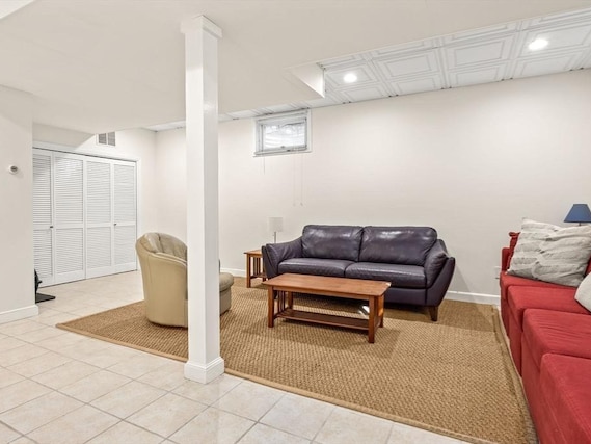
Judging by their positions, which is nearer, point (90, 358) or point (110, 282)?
point (90, 358)

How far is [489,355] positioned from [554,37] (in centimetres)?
292

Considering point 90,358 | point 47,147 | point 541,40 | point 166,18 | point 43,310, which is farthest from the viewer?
point 47,147

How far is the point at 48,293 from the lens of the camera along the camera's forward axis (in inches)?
188

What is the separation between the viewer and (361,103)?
503 cm

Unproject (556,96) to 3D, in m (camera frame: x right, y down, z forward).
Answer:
(3.01, -1.45, 4.02)

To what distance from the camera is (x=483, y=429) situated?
185cm

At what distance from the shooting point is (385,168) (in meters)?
4.92

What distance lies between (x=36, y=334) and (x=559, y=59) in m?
5.93

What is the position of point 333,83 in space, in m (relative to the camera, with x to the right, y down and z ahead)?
(0.48, -1.74, 4.34)

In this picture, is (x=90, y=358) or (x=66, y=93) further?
(x=66, y=93)

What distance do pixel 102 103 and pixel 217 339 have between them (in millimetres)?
3328

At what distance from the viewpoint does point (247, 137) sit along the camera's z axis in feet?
19.5

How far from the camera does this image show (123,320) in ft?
11.8

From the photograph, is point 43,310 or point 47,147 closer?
point 43,310

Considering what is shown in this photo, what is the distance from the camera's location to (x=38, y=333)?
326 cm

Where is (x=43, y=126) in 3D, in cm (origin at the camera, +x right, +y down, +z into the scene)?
(-377, -143, 509)

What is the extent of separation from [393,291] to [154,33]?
334 centimetres

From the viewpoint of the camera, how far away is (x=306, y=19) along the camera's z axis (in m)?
2.31

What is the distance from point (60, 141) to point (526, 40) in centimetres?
617

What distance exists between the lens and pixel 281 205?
224 inches

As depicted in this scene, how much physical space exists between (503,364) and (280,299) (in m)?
2.10

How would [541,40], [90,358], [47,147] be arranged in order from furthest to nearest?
[47,147] > [541,40] > [90,358]
